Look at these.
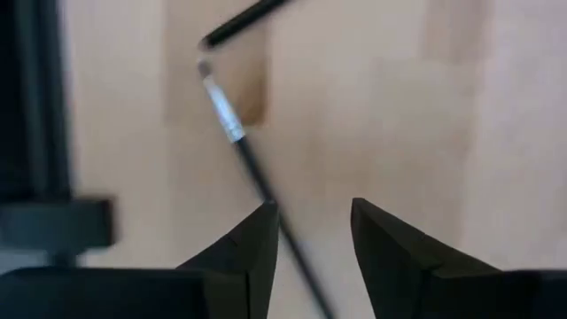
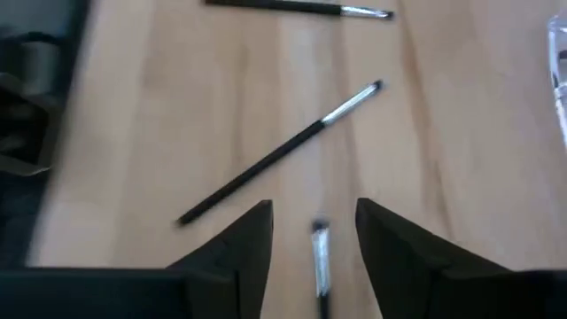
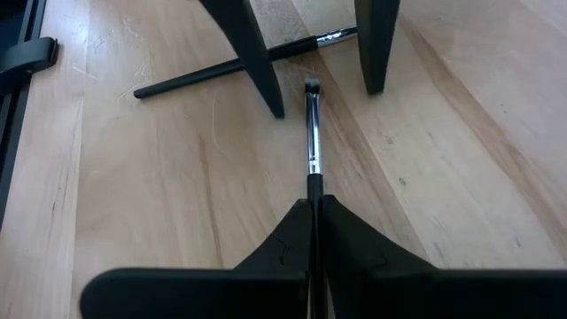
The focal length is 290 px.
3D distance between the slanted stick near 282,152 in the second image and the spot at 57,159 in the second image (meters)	0.13
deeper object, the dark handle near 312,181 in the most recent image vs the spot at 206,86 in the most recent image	spot at 206,86 in the most recent image
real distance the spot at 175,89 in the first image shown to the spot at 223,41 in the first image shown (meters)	0.03
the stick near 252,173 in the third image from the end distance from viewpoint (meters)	0.14
